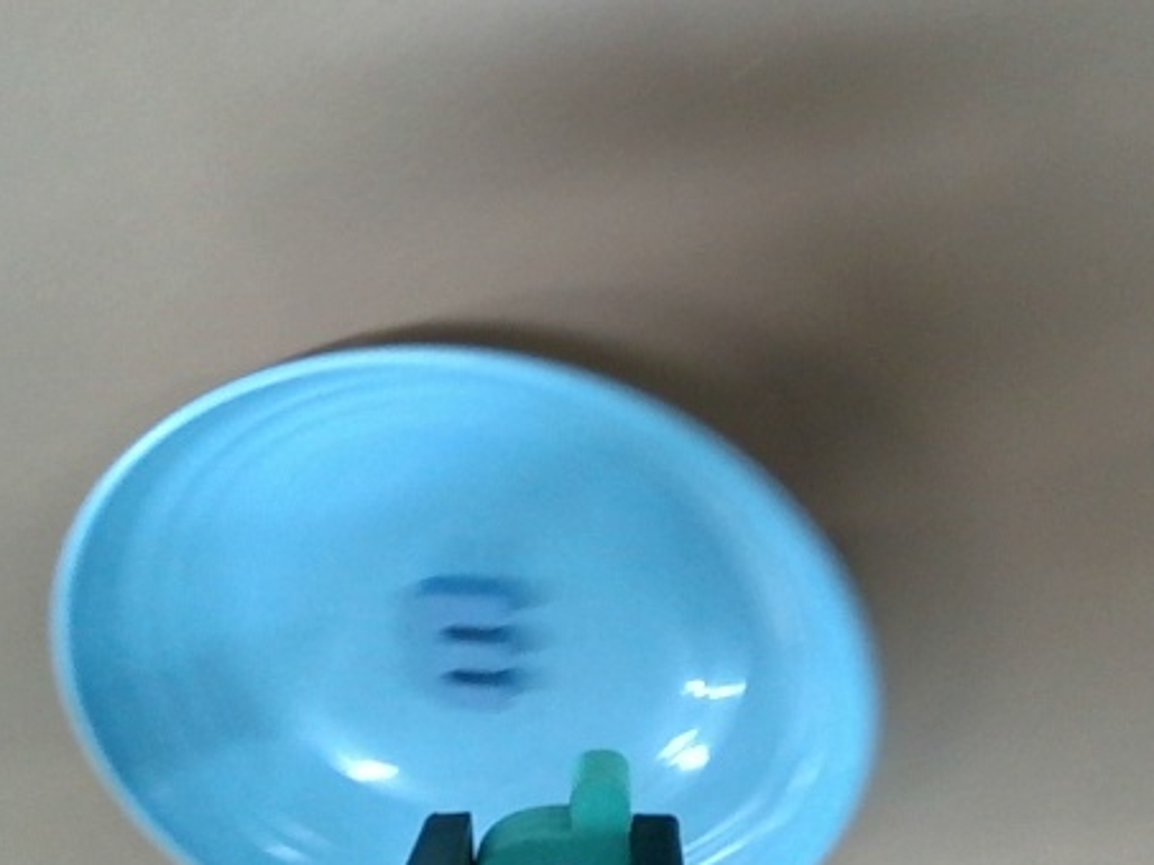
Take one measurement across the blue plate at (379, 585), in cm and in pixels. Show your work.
Physical size ~ 18.7 cm
Opposite edges: (55, 645), (862, 623)
Apparent size = sqrt((862 - 55)**2 + (645 - 623)**2) = 807 px
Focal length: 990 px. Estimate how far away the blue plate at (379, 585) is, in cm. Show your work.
Depth = focal length * physical size / apparent size = 990 * 18.7 / 807 = 22.9 cm
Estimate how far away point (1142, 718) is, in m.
0.25
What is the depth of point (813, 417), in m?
0.22
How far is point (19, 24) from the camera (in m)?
0.19
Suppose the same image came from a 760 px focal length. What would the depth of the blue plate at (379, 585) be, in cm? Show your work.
Depth = focal length * physical size / apparent size = 760 * 18.7 / 807 = 17.6 cm
